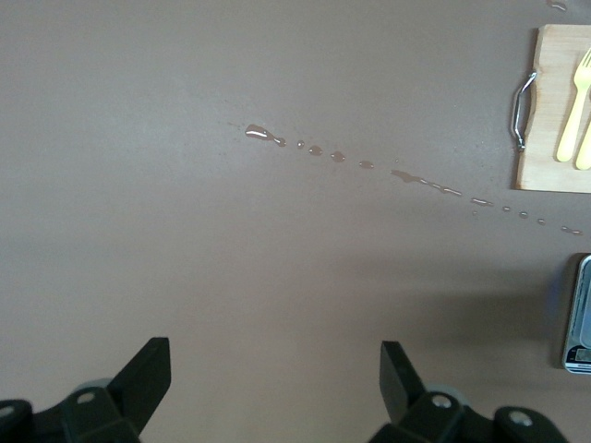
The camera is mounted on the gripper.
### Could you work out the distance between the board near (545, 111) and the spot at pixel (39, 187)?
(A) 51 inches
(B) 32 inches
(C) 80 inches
(B)

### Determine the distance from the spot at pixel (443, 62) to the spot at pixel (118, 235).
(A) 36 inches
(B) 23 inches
(B)

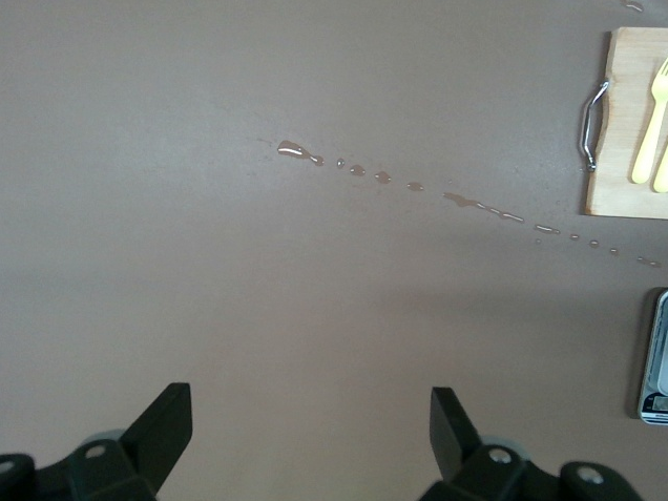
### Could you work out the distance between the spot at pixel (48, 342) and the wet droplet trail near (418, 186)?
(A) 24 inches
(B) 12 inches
(A)

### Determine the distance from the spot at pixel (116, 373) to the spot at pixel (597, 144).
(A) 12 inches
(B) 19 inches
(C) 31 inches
(C)

